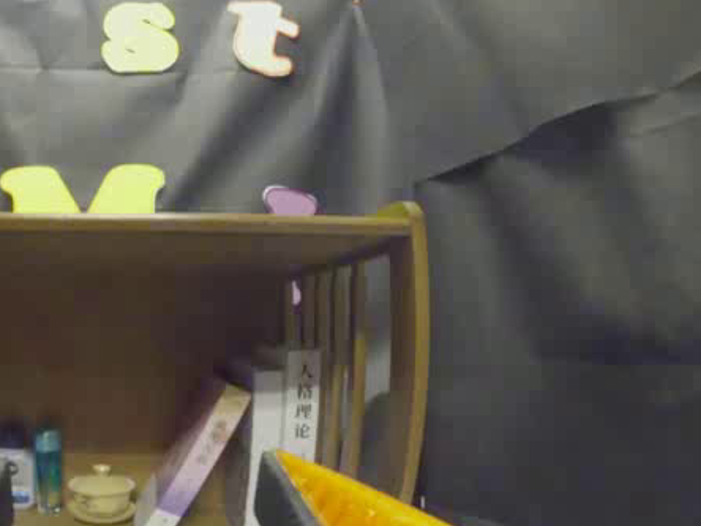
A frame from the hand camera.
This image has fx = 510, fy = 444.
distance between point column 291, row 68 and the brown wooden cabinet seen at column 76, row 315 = 100.0 centimetres
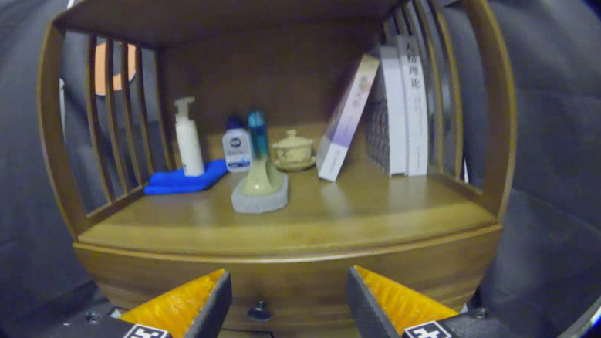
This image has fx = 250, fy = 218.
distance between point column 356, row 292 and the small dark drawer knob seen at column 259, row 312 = 15.5 centimetres
